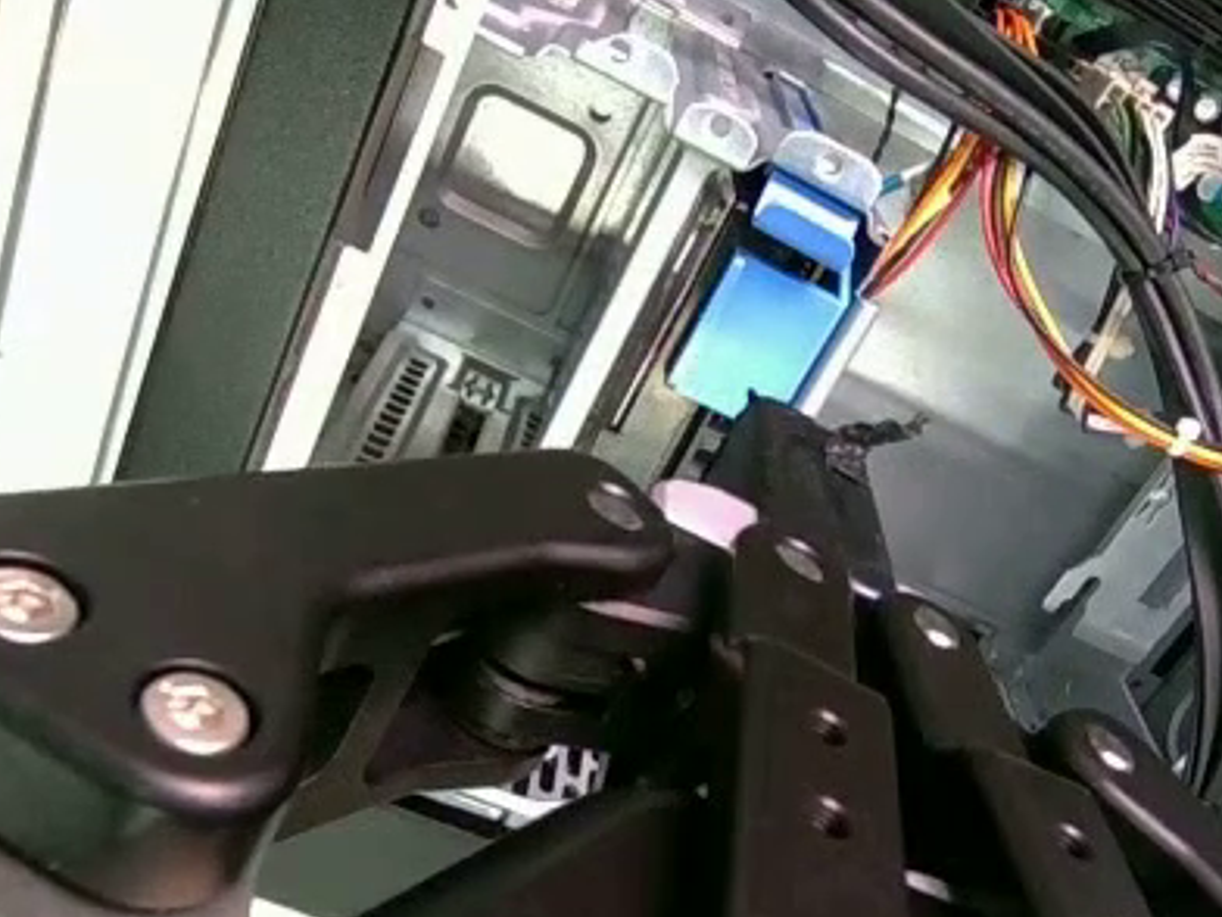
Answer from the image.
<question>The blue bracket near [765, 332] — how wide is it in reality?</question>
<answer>Around 2.2 cm.</answer>
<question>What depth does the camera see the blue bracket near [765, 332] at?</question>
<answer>Around 20.5 cm.</answer>
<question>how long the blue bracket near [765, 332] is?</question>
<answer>Around 4.0 cm.</answer>
